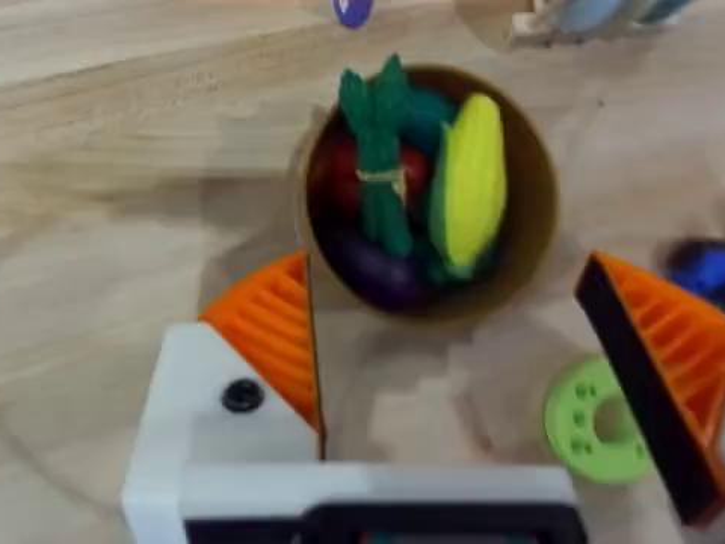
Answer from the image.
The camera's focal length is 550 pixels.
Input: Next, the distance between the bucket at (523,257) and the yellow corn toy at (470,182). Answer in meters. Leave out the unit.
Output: 0.065
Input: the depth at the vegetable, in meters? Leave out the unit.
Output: 0.306
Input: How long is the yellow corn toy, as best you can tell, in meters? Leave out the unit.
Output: 0.104
